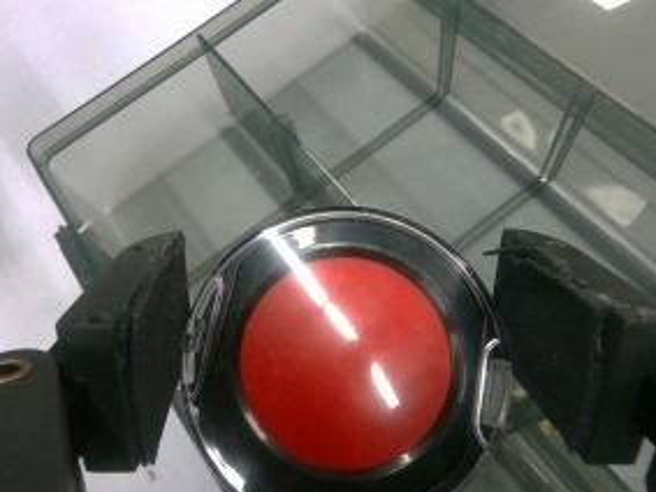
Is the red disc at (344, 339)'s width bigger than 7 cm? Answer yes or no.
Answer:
no
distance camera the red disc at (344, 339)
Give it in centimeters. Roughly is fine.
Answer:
9 cm
